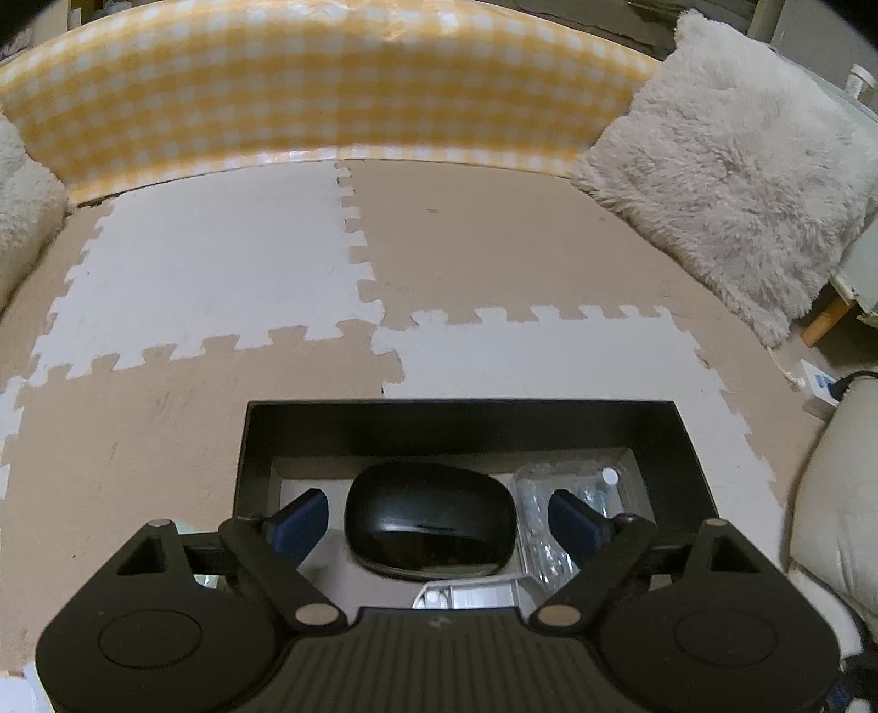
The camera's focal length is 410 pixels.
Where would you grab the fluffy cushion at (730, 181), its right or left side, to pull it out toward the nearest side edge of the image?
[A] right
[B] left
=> A
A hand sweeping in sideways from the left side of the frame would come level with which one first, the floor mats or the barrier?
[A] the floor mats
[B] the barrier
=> B
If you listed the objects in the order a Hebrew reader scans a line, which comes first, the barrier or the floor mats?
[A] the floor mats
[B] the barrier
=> A
